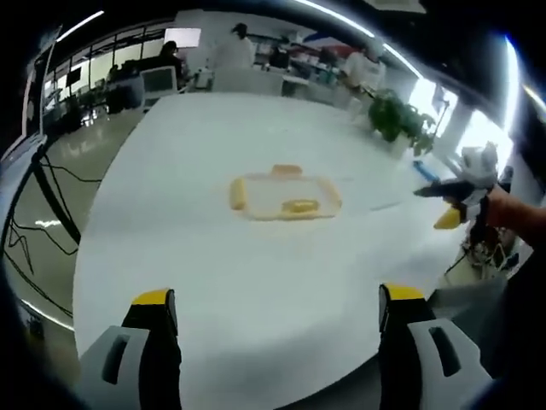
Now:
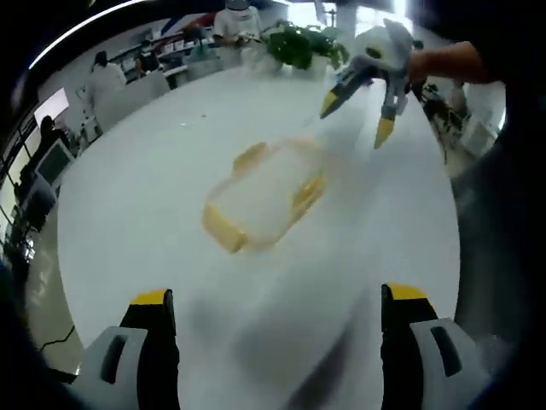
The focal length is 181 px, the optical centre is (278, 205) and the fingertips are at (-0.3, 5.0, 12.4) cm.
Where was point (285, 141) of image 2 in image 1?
[317, 178]
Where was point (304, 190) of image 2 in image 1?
[294, 204]
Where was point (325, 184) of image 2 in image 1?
[319, 217]
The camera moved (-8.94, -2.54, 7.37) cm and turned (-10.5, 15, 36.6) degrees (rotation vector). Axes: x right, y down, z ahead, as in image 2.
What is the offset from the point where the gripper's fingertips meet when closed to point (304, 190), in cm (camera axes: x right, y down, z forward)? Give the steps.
Match in image 1: (294, 204)
Lens distortion: small
With the camera's turn undone = (294, 204) rotated by (10.5, -15, -36.6) degrees = (235, 178)
Disparity in x = 235 - 304 = -69 px
Pixels from centre = 235 - 278 = -43 px
Depth = (focal length * move right - pixels from centre * move ahead) / disparity = (181 * (-8.94) - (-43) * 7.37) / (-69) = (-1618.14 - (-316.91)) / (-69) = -1301.23 / (-69) = 18.9 cm
Right of the camera = (x - centre x) * depth / focal length = (304 - 278) * 18.9 / 181 = 2.7 cm
Down from the camera = (y - centre y) * depth / focal length = (190 - 205) * 18.9 / 181 = -1.6 cm
Offset = (right, down, depth) - fingertips = (2.7, -1.6, 18.9) - (-0.3, 5.0, 12.4) = (3.0, -6.6, 6.5) cm
Between the fingers? no
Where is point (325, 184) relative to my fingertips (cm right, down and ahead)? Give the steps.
Match in image 1: (319, 217)
Lens distortion: small
With the camera's turn undone = (319, 217) rotated by (10.5, -15, -36.6) degrees = (263, 174)
Disparity in x = 263 - 325 = -62 px
Pixels from centre = 263 - 278 = -15 px
Depth = (focal length * move right - pixels from centre * move ahead) / disparity = (181 * (-8.94) - (-15) * 7.37) / (-62) = (-1618.14 - (-110.55)) / (-62) = -1507.59 / (-62) = 24.3 cm
Right of the camera: about 6.6 cm
Down from the camera: about -3.0 cm
Offset = (right, down, depth) - fingertips = (6.6, -3.0, 24.3) - (-0.3, 5.0, 12.4) = (6.9, -8.0, 11.9) cm
Between the fingers? no
